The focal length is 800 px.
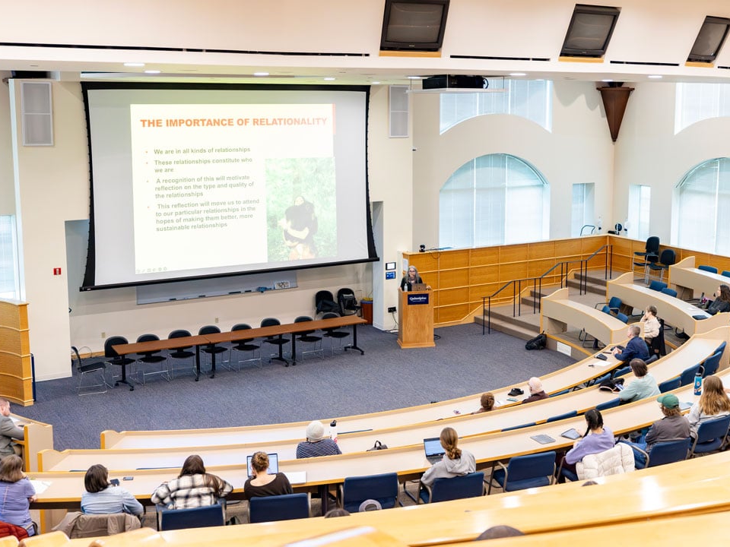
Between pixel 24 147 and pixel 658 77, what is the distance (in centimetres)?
921

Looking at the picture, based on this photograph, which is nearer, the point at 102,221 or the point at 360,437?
the point at 360,437

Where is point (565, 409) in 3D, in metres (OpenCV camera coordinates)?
(2.14, 1.45, 8.55)

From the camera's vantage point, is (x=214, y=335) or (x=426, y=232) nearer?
(x=214, y=335)

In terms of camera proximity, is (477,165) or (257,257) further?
(477,165)

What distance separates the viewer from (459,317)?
53.7 ft

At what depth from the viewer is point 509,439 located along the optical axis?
7411mm

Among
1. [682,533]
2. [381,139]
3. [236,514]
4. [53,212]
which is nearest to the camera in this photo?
[682,533]

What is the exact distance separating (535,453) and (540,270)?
1073cm

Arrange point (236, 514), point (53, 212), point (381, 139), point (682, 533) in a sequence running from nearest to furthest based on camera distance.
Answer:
point (682, 533), point (236, 514), point (53, 212), point (381, 139)

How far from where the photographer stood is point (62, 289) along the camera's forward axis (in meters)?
12.8

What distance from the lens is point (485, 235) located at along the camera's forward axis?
58.9 feet

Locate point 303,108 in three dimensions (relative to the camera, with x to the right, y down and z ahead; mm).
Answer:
(-1068, -2887, 13971)

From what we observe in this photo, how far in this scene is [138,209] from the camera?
12.9 meters

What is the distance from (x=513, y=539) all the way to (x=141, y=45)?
696cm

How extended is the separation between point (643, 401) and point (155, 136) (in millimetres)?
8460

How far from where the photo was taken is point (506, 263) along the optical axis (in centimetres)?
1692

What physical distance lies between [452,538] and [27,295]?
40.5 ft

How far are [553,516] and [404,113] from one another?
1394 centimetres

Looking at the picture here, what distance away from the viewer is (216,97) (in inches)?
519

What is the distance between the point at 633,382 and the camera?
8.62 meters

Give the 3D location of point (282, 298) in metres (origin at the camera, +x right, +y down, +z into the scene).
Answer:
(-1.59, 0.49, 15.45)

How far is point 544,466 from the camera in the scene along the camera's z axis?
6.84m
